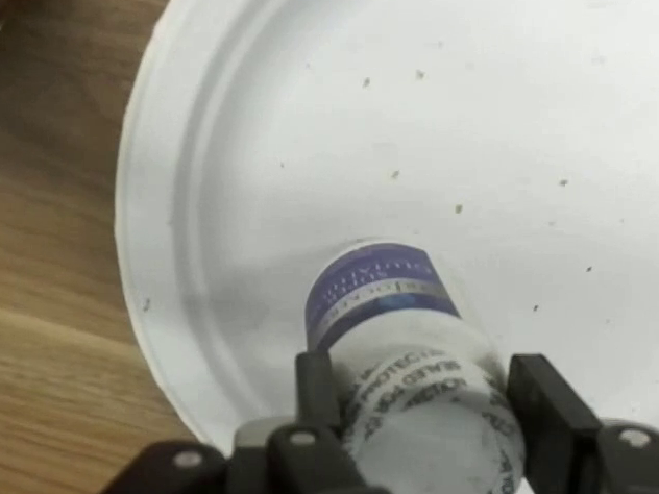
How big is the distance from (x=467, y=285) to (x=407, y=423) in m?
0.089

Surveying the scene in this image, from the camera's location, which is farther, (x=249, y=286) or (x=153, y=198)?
(x=249, y=286)

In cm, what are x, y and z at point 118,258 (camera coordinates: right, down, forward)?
(-6.1, 0.4, 21.9)

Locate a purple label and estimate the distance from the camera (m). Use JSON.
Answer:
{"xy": [382, 302], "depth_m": 0.181}

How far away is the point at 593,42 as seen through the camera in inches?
8.31

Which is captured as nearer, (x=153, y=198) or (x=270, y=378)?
(x=153, y=198)

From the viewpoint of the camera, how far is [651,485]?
11.0 centimetres

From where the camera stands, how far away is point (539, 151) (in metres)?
0.221

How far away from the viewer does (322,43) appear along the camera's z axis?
0.659 feet

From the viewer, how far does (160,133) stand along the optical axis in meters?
0.202

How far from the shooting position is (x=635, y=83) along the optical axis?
0.705ft

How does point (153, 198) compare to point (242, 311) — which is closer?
point (153, 198)

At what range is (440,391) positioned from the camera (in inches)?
5.89

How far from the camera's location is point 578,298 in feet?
0.772

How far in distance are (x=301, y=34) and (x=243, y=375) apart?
3.97 inches

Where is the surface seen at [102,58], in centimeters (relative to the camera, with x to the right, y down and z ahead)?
(-6.2, -5.1, 21.0)

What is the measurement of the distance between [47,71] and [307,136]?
0.074 m

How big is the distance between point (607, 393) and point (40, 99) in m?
0.193
